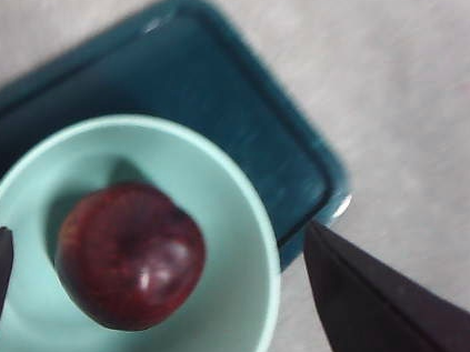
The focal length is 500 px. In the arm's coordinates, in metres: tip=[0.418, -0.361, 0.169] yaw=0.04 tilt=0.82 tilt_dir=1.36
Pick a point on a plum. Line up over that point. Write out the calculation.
Plum: pixel (155, 231)
Where the gripper would land: (111, 277)
Error right in the image: about 0.016 m
Error up in the image: about 0.017 m
Image right, in the arm's axes = (cos(yaw), sin(yaw)) = (cos(0.04), sin(0.04)) = (0.999, 0.040)
Image up, in the arm's axes = (-sin(yaw), cos(yaw)) = (-0.040, 0.999)
Move = error right * image right + error up * image up = 0.016 * (0.999, 0.040) + 0.017 * (-0.040, 0.999) = (0.015, 0.018) m
New position = tip + move = (0.418, -0.361) + (0.015, 0.018) = (0.433, -0.343) m
Distance to move = sqrt(0.015^2 + 0.018^2) = 0.023 m
Lined up already (within 0.02 m)? 0.023 >= 0.02, so no
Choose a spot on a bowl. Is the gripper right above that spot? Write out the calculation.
Bowl: pixel (232, 212)
Where the gripper would land: (111, 277)
Error right in the image: about 0.055 m
Error up in the image: about 0.031 m
Image right, in the arm's axes = (cos(yaw), sin(yaw)) = (cos(0.04), sin(0.04)) = (0.999, 0.040)
Image up, in the arm's axes = (-sin(yaw), cos(yaw)) = (-0.040, 0.999)
Move = error right * image right + error up * image up = 0.055 * (0.999, 0.040) + 0.031 * (-0.040, 0.999) = (0.054, 0.033) m
New position = tip + move = (0.418, -0.361) + (0.054, 0.033) = (0.472, -0.328) m
Distance to move = sqrt(0.054^2 + 0.033^2) = 0.063 m
Lined up (within 0.02 m)? 0.063 >= 0.02, so no
